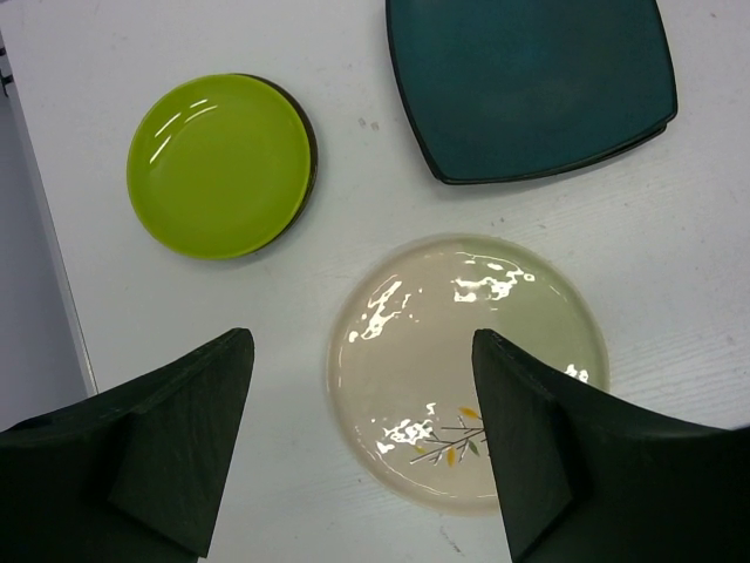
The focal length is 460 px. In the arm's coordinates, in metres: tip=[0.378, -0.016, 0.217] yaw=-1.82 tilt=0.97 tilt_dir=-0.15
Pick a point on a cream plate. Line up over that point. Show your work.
Cream plate: pixel (402, 392)
Going straight down, the gripper lands at: (411, 329)
Gap right in the picture: about -0.007 m
Gap up in the picture: about -0.049 m
Picture right, in the arm's axes = (cos(yaw), sin(yaw)) = (cos(-1.82), sin(-1.82)) = (-0.247, -0.969)
Picture up, in the arm's axes = (-sin(yaw), cos(yaw)) = (0.969, -0.247)
Move = gap right * picture right + gap up * picture up = -0.007 * (-0.247, -0.969) + (-0.049) * (0.969, -0.247) = (-0.046, 0.019) m
Target = tip + move = (0.378, -0.016) + (-0.046, 0.019) = (0.332, 0.003) m
Length of the move = sqrt((-0.046)^2 + 0.019^2) = 0.050 m
Already lined up (within 0.02 m)? 0.050 >= 0.02, so no
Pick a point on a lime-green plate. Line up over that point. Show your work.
Lime-green plate: pixel (223, 157)
Going straight down, the gripper lands at: (411, 329)
Gap right in the picture: about -0.150 m
Gap up in the picture: about 0.141 m
Picture right, in the arm's axes = (cos(yaw), sin(yaw)) = (cos(-1.82), sin(-1.82)) = (-0.247, -0.969)
Picture up, in the arm's axes = (-sin(yaw), cos(yaw)) = (0.969, -0.247)
Move = gap right * picture right + gap up * picture up = -0.150 * (-0.247, -0.969) + 0.141 * (0.969, -0.247) = (0.174, 0.111) m
Target = tip + move = (0.378, -0.016) + (0.174, 0.111) = (0.552, 0.095) m
Length of the move = sqrt(0.174^2 + 0.111^2) = 0.206 m
Already lined up (within 0.02 m)? 0.206 >= 0.02, so no
